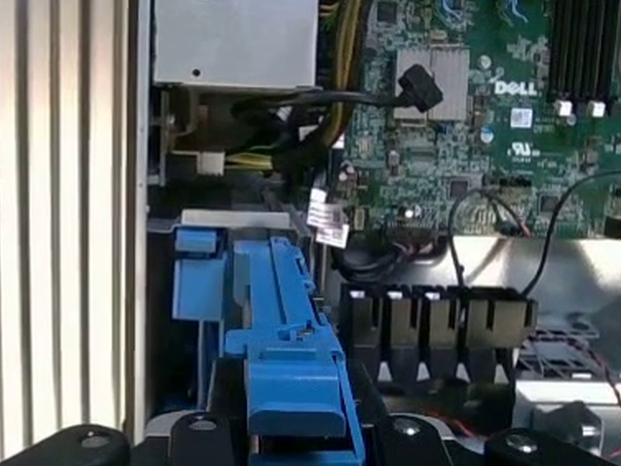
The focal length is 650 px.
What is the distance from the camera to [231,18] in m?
0.243

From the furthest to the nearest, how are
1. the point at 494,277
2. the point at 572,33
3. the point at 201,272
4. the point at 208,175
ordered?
the point at 494,277 > the point at 572,33 > the point at 208,175 > the point at 201,272

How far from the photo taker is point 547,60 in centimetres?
41.3

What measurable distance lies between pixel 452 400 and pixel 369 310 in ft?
0.213

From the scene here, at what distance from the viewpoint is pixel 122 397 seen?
0.445m

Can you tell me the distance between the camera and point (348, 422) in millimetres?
117

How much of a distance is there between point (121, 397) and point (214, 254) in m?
0.219

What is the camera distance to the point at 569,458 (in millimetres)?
106

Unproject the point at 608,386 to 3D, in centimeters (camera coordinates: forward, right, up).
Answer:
(36.5, 15.7, -8.1)

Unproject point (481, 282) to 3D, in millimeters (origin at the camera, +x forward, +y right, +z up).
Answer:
(446, 112, -32)

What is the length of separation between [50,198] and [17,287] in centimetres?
6.6

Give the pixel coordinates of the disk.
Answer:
(282,343)

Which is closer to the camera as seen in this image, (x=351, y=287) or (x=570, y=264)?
(x=351, y=287)

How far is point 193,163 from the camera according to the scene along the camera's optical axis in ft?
0.948

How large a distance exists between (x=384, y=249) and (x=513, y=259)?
8.9 centimetres

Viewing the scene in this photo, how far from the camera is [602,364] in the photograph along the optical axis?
0.379 m

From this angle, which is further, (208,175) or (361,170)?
(361,170)

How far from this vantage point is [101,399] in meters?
0.443
